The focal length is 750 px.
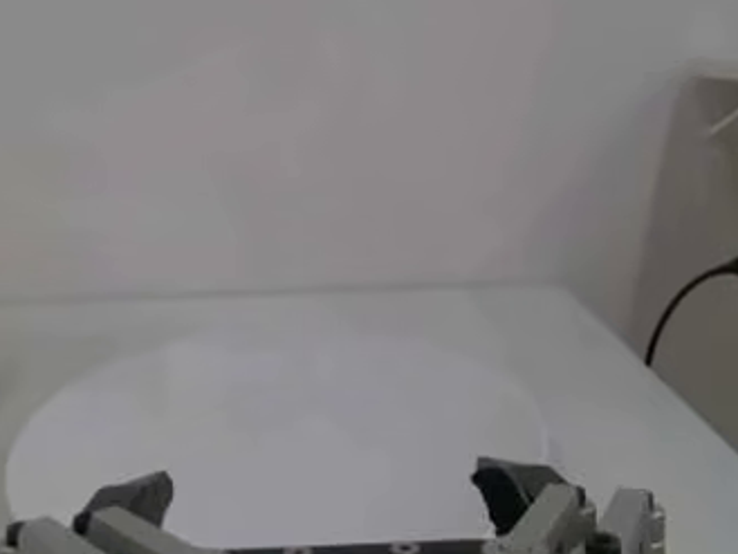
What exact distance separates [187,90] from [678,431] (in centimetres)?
49.1

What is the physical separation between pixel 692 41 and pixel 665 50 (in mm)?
25

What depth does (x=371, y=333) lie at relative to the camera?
65.0 cm

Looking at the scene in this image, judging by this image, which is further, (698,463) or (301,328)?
(301,328)

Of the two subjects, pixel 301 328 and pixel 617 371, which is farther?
pixel 301 328

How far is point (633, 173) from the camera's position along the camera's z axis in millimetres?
751

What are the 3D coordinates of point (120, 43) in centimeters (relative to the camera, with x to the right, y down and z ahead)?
(-22.7, -21.1, 66.1)

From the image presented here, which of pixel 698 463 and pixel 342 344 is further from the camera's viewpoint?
pixel 342 344

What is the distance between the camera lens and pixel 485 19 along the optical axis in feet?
2.262

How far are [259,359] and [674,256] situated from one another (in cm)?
45.4

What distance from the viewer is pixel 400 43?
0.688 meters

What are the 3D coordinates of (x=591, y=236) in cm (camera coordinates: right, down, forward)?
(21.8, -3.9, 76.8)

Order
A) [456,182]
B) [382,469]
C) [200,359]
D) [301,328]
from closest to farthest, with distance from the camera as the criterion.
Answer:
[382,469]
[200,359]
[301,328]
[456,182]

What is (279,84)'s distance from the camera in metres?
0.688

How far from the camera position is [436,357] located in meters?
0.552

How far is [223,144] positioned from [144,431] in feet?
1.067

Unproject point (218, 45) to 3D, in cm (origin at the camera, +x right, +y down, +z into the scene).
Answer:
(-13.7, -20.9, 67.1)

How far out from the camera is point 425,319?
681mm

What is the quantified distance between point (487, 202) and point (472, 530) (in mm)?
425

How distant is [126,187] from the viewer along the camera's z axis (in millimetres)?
704

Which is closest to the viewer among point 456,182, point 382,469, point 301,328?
point 382,469

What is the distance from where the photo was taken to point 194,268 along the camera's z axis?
736 mm

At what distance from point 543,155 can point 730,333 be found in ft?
0.842
